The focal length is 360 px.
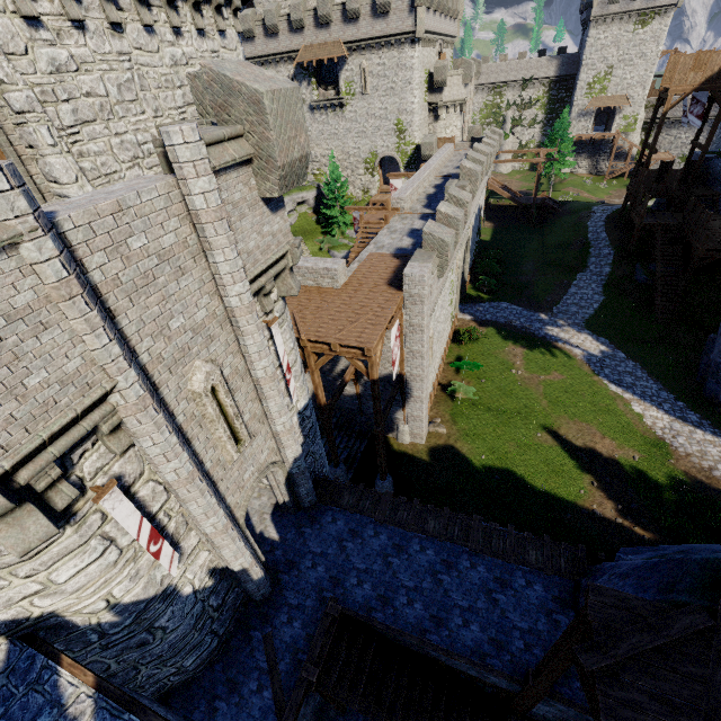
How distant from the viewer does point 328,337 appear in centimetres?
1348

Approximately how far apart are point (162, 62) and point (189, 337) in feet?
27.8

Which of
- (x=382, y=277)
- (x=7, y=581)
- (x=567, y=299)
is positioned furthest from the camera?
(x=567, y=299)

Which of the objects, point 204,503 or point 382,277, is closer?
point 204,503

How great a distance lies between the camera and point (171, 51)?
10.0 metres

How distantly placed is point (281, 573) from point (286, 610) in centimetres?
100

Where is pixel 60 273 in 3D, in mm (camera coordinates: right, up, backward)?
(-3572, 1039, -4289)

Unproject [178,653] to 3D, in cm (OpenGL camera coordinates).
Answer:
(-418, -674, -828)

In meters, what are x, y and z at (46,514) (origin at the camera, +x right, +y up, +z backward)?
(-4.17, -2.04, -4.79)

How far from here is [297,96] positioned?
7.23 m

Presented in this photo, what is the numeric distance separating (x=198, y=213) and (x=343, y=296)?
32.1 feet

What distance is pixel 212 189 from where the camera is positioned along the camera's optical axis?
6234 mm

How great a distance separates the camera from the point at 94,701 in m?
5.11

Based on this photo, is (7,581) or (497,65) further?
(497,65)

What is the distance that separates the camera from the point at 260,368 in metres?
8.55

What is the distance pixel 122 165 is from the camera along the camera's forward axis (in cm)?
923

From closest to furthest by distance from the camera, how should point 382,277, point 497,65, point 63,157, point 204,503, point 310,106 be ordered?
point 204,503 < point 63,157 < point 382,277 < point 310,106 < point 497,65

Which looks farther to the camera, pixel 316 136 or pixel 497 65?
pixel 497 65

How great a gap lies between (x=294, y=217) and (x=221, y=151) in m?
37.2

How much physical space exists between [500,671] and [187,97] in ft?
57.6

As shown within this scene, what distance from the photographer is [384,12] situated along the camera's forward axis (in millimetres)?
33594

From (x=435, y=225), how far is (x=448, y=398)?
468 inches

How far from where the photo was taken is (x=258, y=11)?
137 ft
